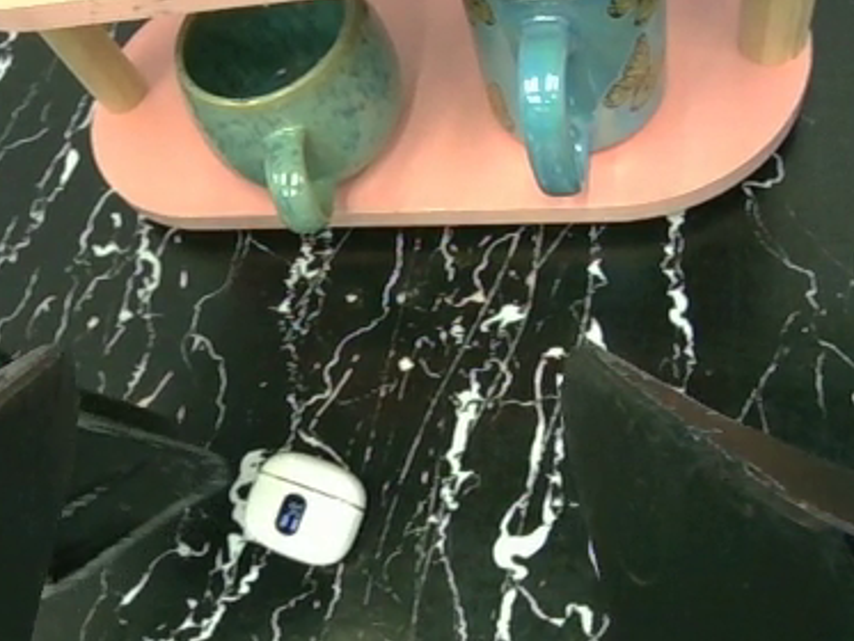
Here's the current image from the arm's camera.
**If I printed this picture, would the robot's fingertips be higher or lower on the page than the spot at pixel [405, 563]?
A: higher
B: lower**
A

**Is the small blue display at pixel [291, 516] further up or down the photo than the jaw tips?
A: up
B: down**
B

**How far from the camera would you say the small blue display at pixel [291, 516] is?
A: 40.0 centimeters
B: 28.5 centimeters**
A

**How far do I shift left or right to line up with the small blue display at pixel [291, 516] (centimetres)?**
1.2 centimeters to the left

